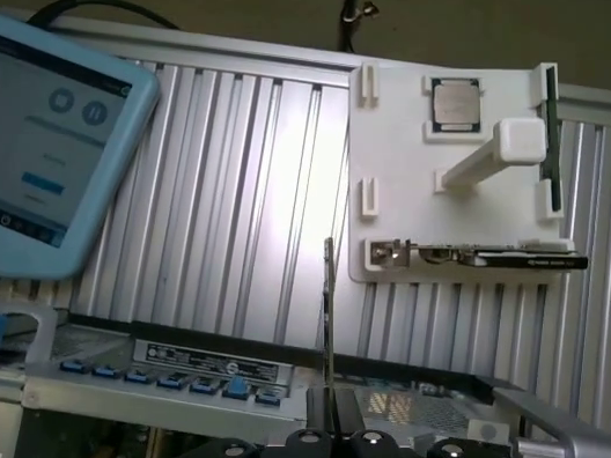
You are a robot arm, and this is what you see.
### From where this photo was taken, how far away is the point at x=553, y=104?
Looks like 42.3 cm.

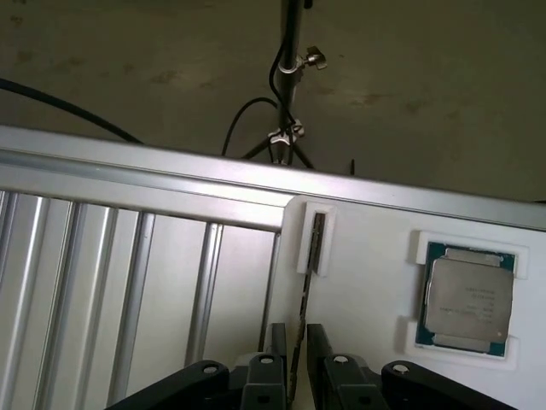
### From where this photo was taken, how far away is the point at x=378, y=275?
Looks like 18.3 cm.

